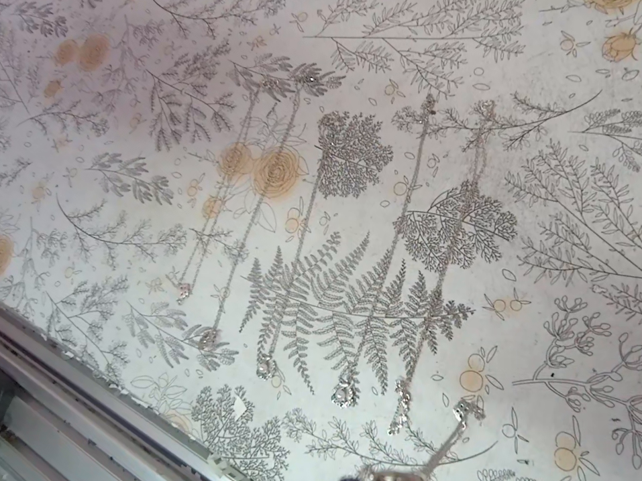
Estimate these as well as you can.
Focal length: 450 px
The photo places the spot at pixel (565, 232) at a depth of 24.7 cm.
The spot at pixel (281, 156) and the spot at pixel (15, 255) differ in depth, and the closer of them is the spot at pixel (281, 156).
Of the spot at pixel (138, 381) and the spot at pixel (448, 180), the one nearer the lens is the spot at pixel (448, 180).
